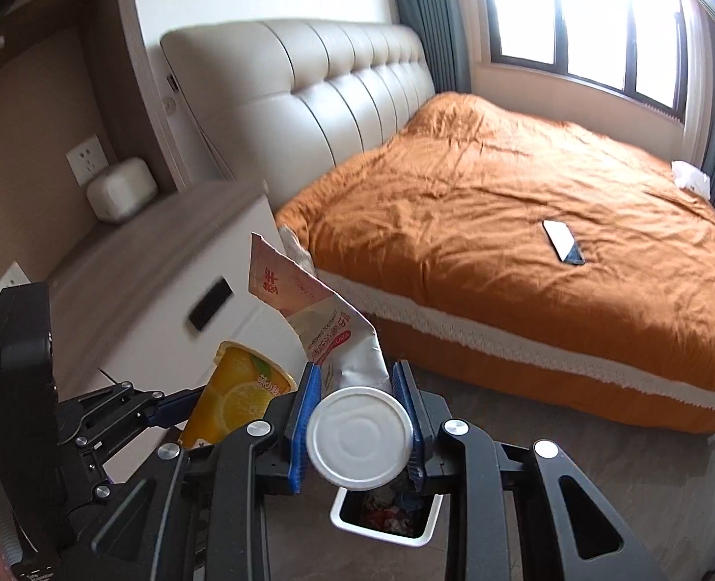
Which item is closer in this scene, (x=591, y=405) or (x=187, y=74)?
(x=187, y=74)

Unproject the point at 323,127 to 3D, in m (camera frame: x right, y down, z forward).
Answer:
(-0.097, -0.472, 0.781)

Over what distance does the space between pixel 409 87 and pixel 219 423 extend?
1639 mm

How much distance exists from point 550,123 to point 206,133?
1.80 m

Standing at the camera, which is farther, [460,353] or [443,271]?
[460,353]

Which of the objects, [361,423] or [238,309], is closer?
[361,423]

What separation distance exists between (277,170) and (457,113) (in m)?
1.06

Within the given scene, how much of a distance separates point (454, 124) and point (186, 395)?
1458mm

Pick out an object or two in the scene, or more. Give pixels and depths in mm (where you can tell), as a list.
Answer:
- white nightstand [171,270]: 280 mm
- pink-and-white toothpaste tube [318,315]: 151 mm
- orange cover [530,212]: 725 mm
- phone [563,241]: 626 mm
- white trash bin [388,511]

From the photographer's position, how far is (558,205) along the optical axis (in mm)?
734

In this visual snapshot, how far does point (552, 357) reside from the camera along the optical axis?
0.57 m

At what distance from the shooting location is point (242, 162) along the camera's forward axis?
25.12 inches

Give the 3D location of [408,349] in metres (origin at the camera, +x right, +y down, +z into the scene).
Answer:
(0.143, 0.167, 0.833)

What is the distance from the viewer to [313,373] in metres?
0.11

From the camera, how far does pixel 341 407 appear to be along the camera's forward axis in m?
0.08

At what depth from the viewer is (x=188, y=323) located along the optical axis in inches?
13.28

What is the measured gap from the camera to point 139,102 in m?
0.32

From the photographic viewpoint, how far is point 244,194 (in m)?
0.37
